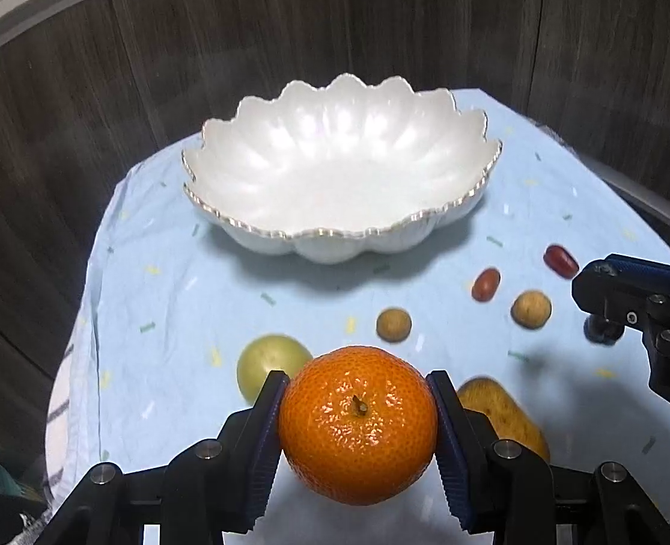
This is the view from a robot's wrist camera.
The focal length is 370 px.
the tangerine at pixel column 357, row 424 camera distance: 8.2 cm
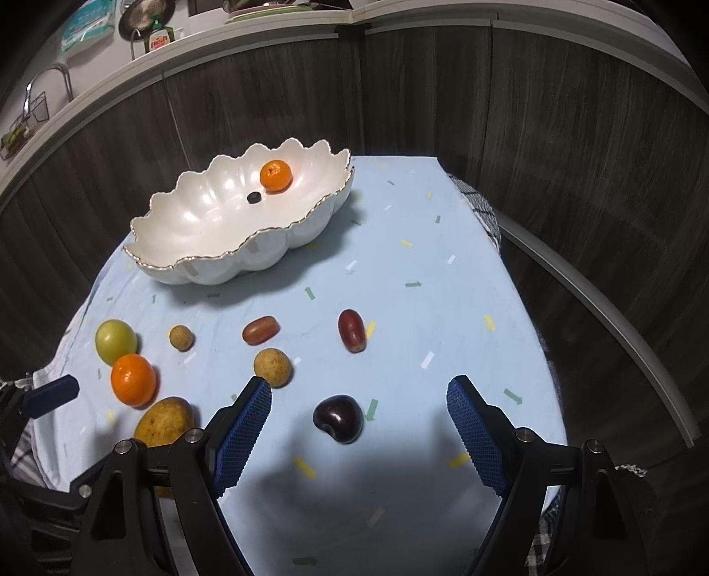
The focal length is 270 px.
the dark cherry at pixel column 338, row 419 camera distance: 14.5 cm
